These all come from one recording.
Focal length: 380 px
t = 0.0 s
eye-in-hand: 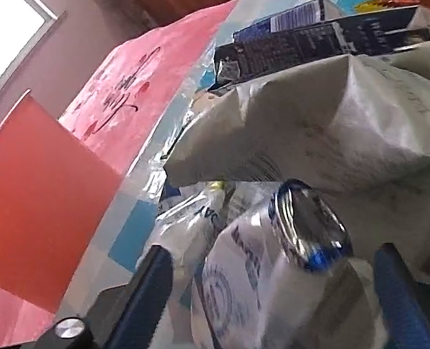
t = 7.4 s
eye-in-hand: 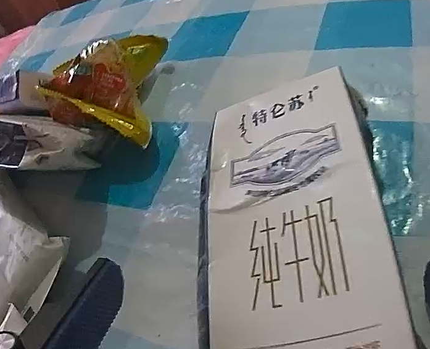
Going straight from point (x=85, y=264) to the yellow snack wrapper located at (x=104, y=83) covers 0.09 metres.
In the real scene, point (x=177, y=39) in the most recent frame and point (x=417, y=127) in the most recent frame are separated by 0.19 metres, point to point.
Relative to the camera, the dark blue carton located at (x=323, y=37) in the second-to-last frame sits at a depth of 0.16 metres.
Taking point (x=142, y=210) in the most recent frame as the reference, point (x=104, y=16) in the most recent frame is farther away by 0.19 metres.
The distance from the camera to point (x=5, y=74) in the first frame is 2.46 metres.
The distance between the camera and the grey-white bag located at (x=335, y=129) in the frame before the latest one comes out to 0.11 metres.
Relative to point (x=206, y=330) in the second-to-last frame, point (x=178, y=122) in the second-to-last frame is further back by 0.20 metres.
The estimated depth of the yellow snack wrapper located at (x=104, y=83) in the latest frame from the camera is 0.19 metres.
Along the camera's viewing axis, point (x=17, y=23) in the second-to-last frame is 2.48 metres out.
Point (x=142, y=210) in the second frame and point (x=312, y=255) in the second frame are 0.10 metres apart.
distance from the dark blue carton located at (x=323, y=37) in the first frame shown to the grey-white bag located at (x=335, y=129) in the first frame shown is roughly 0.07 metres
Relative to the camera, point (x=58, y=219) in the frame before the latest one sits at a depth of 0.33 metres.
